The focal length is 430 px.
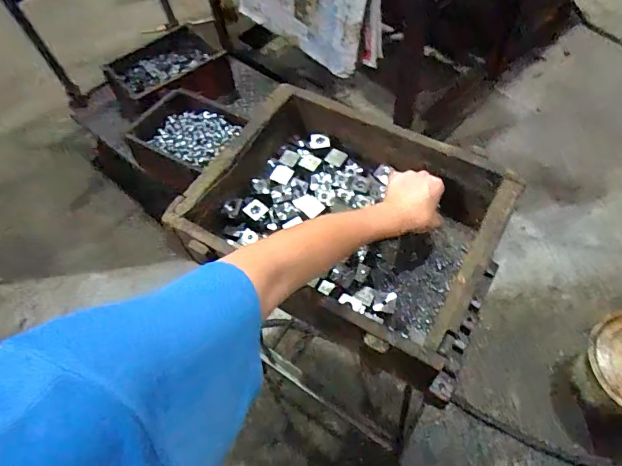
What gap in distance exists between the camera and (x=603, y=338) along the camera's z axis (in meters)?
1.044

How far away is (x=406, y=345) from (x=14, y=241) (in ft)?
6.311

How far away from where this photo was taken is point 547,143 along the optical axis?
1713mm

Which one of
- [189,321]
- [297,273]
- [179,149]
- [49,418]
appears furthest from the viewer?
[179,149]

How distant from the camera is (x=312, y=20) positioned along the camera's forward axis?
4.723 ft

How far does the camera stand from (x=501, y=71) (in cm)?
187.2

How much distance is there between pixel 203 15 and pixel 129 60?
0.868 meters

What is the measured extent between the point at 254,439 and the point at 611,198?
147.3cm

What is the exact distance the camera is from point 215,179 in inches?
24.01

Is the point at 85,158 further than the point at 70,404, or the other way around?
the point at 85,158

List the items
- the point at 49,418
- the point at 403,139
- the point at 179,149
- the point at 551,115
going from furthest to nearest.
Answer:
the point at 551,115 → the point at 179,149 → the point at 403,139 → the point at 49,418

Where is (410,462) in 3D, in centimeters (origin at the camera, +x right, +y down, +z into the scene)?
(25.4, 58.3, 108.6)

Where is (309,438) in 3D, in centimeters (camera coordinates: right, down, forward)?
(-0.2, 55.0, 115.9)

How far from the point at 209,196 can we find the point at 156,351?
457mm

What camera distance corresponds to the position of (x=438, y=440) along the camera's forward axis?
45.09 inches

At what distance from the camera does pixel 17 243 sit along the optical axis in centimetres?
185.3

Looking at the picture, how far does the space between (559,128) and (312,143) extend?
5.209 feet

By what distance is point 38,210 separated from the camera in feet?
6.245

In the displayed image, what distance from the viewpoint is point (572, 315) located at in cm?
130.8

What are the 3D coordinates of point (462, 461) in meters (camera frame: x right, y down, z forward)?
(0.378, 0.569, 1.060)

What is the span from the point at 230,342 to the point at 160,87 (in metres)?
1.279

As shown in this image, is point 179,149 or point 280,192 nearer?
point 280,192

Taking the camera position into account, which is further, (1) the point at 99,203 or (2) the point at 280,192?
(1) the point at 99,203
